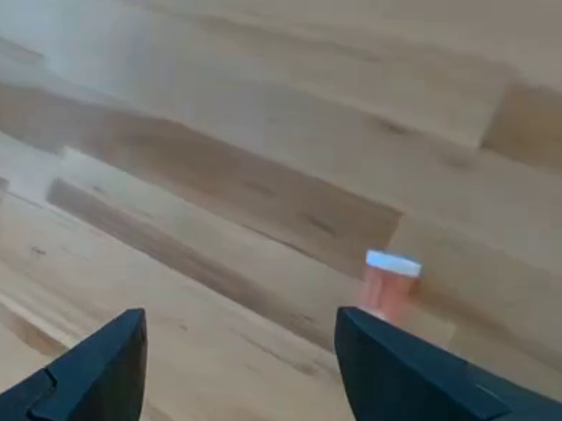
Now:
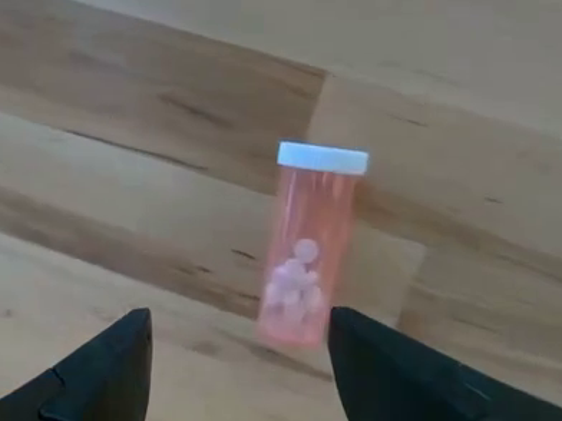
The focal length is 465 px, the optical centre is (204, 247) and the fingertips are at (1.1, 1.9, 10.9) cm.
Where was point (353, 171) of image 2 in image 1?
[410, 274]
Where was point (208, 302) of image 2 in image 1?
[309, 340]
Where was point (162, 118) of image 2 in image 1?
[297, 225]
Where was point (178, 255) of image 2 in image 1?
[292, 307]
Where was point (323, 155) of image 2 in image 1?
[393, 262]
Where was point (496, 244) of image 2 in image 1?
[505, 333]
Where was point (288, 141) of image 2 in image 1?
[373, 250]
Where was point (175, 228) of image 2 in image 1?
[295, 290]
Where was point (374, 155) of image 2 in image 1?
[426, 266]
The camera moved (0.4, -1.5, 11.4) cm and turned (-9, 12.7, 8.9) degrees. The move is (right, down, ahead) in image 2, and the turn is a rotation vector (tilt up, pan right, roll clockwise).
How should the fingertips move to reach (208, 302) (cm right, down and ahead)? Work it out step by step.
In image 1: (309, 340)
Lens distortion: small
With the camera's turn undone = (309, 340) rotated by (9, -12.7, -8.9) degrees = (210, 256)
Disparity in y = 256 - 302 = -46 px
Pixels from centre = 256 - 247 = 9 px
Depth = (focal length * move down - pixels from centre * move ahead) / disparity = (465 * (-1.5) - 9 * 11.4) / (-46) = (-697.5 - 102.6) / (-46) = -800.1 / (-46) = 17.4 cm
Right of the camera = (x - centre x) * depth / focal length = (208 - 204) * 17.4 / 465 = 0.1 cm
Down from the camera = (y - centre y) * depth / focal length = (302 - 247) * 17.4 / 465 = 2.1 cm
Offset = (right, down, depth) - fingertips = (0.1, 2.1, 17.4) - (1.1, 1.9, 10.9) = (-1.0, 0.2, 6.5) cm
If I closed now, would that point be between the fingertips? no
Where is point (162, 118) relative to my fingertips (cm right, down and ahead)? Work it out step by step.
In image 1: (297, 225)
Lens distortion: small
With the camera's turn undone = (297, 225) rotated by (9, -12.7, -8.9) degrees = (184, 145)
Disparity in y = 145 - 118 = 27 px
Pixels from centre = 145 - 247 = -102 px
Depth = (focal length * move down - pixels from centre * move ahead) / disparity = (465 * (-1.5) - (-102) * 11.4) / 27 = (-697.5 - (-1162.8)) / 27 = 465.3 / 27 = 17.2 cm
Right of the camera = (x - centre x) * depth / focal length = (162 - 204) * 17.2 / 465 = -1.6 cm
Down from the camera = (y - centre y) * depth / focal length = (118 - 247) * 17.2 / 465 = -4.8 cm
Offset = (right, down, depth) - fingertips = (-1.6, -4.8, 17.2) - (1.1, 1.9, 10.9) = (-2.7, -6.7, 6.3) cm
If I closed now, would that point be between the fingertips? no
